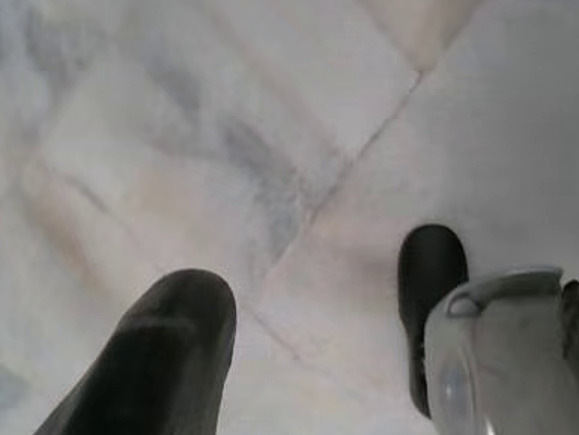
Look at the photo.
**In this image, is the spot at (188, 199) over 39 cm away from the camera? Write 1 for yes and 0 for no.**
1

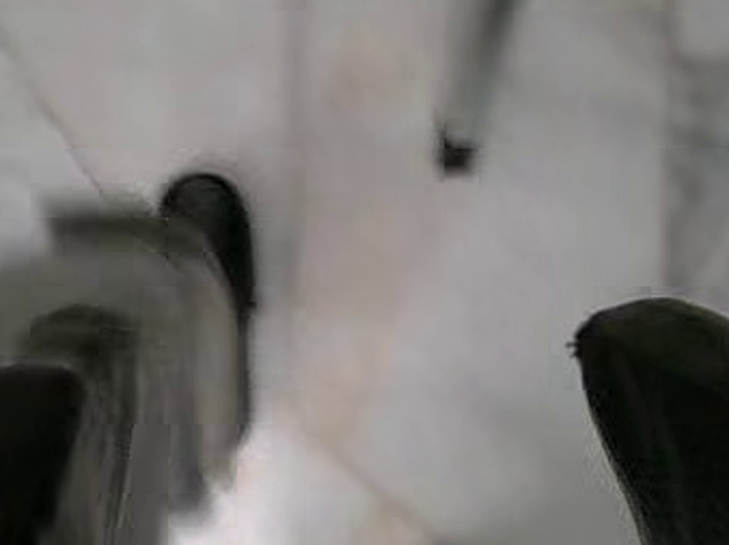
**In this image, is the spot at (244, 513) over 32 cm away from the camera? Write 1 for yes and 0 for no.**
1

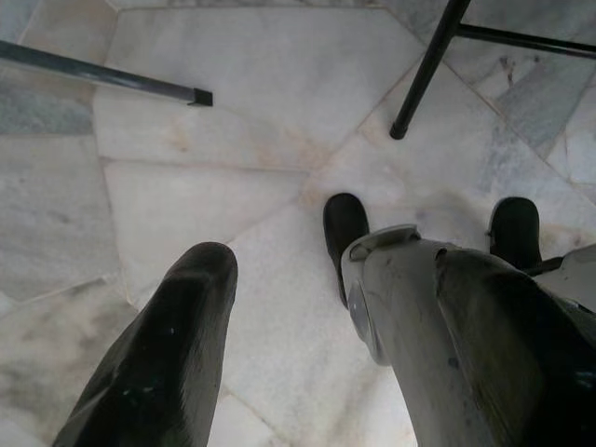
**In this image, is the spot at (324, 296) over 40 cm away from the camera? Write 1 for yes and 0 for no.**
1

